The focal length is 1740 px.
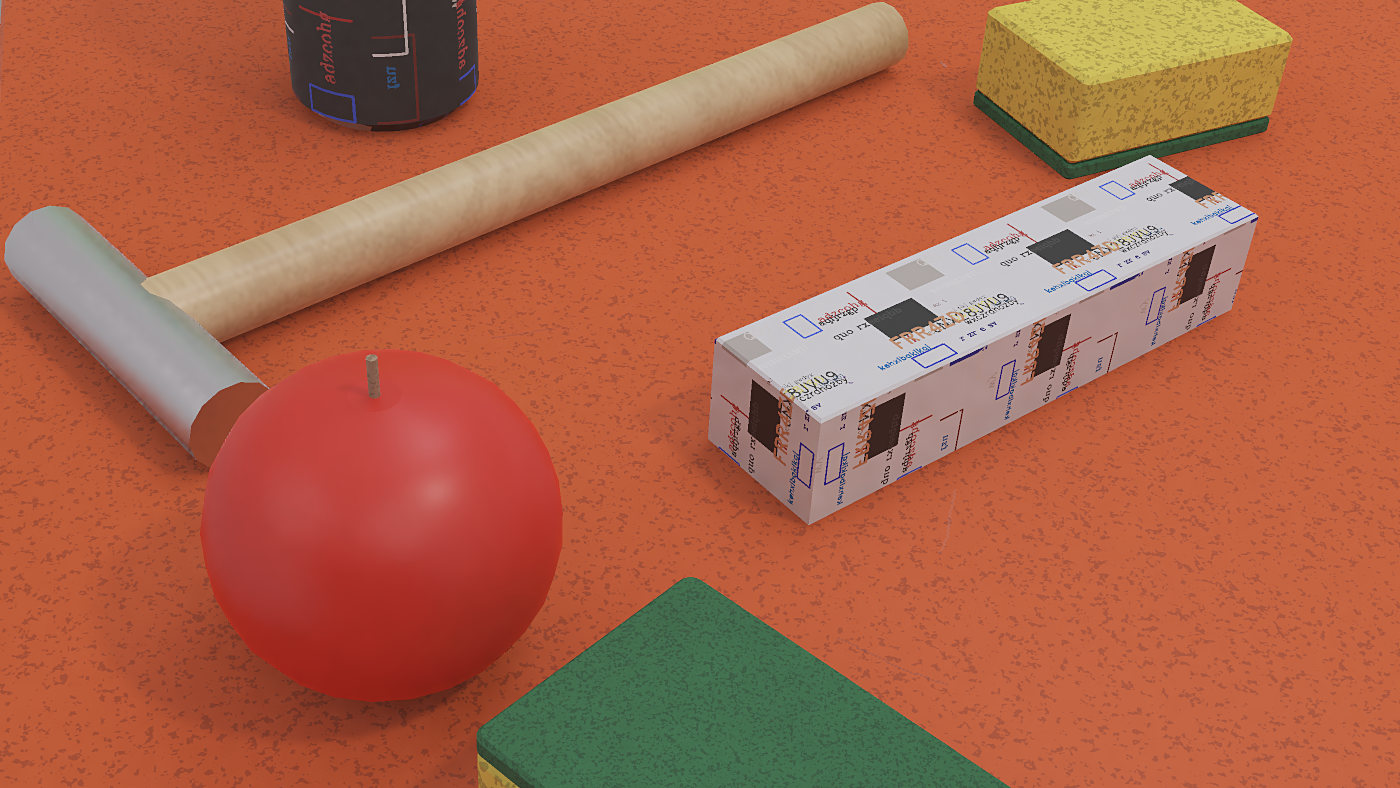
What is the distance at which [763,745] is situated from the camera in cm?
36.5

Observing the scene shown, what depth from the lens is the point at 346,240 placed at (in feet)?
1.71

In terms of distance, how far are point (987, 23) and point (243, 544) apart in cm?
37.2

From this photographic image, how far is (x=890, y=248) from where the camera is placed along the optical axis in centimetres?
57.4

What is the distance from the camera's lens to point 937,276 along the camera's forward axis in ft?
1.63

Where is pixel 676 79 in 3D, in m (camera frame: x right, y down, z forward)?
(-0.008, -0.110, 0.607)

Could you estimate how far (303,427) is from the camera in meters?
0.37

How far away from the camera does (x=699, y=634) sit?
39.0 centimetres

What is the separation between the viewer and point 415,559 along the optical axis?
0.36 m

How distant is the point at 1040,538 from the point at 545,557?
0.15 metres

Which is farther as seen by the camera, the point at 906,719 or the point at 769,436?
the point at 769,436

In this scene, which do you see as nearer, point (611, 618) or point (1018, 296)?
point (611, 618)

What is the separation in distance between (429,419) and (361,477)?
0.068 ft

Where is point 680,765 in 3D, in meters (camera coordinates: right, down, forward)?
(-0.004, 0.077, 0.360)

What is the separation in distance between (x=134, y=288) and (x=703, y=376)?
0.539ft

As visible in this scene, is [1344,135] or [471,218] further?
[1344,135]

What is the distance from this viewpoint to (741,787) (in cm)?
35.6

